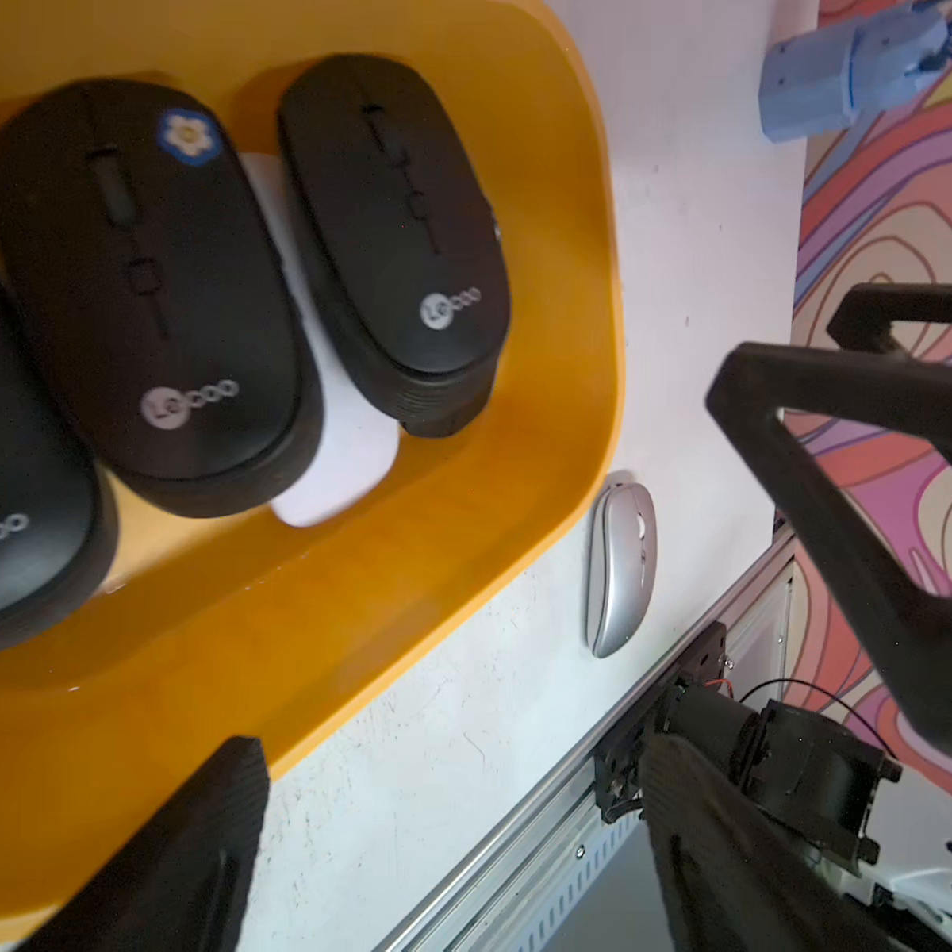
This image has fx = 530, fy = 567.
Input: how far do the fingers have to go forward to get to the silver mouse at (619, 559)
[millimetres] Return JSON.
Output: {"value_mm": 202}
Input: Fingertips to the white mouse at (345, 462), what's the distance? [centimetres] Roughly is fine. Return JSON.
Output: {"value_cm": 11}
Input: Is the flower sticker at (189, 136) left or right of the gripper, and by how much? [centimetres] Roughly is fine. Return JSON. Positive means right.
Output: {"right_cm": -6}
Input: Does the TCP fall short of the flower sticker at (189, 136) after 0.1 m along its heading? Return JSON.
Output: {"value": false}
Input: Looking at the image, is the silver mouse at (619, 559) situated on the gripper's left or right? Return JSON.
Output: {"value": "right"}
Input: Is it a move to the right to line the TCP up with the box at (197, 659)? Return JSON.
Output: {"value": false}
